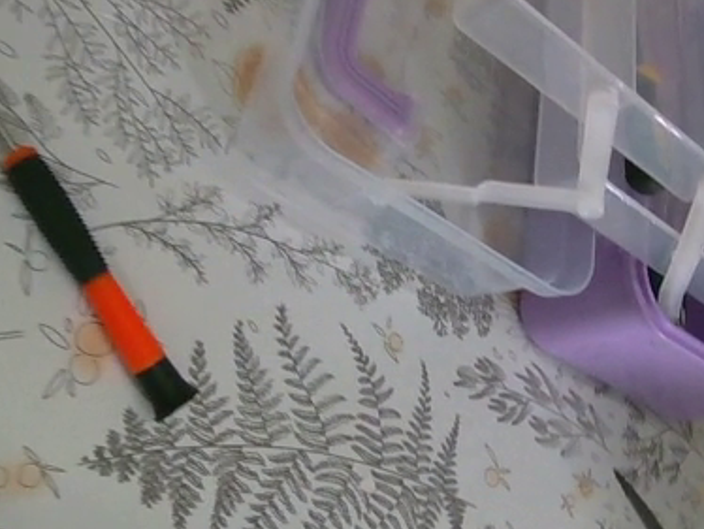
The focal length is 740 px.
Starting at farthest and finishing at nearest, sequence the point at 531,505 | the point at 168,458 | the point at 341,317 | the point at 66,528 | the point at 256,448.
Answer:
the point at 531,505, the point at 341,317, the point at 256,448, the point at 168,458, the point at 66,528

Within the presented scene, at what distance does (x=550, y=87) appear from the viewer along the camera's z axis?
0.22 meters

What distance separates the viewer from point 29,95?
236mm

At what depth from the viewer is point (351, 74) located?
12.68 inches

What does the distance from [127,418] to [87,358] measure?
0.074 feet

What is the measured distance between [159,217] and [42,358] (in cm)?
6.3

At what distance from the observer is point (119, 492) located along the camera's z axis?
225 mm

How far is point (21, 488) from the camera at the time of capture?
0.21 m

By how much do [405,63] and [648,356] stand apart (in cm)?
17.6

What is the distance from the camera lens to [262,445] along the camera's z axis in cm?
25.9

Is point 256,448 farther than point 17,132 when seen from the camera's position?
Yes

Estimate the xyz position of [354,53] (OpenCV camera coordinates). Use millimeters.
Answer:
(1, -97, 330)

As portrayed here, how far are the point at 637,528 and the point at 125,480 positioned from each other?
26.5cm

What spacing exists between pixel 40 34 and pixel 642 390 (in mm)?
317

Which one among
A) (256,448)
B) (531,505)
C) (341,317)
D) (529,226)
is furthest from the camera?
(529,226)

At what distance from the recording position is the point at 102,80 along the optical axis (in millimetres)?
254

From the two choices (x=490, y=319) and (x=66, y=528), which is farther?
(x=490, y=319)

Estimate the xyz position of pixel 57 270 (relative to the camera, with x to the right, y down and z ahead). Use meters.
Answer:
(-0.093, 0.002, 0.228)

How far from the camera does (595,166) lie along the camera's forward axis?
24.1 cm

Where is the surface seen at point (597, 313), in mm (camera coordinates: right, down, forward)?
(105, 21, 320)

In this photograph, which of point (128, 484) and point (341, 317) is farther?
point (341, 317)

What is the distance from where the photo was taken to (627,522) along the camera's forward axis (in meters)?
0.37

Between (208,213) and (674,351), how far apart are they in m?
0.20
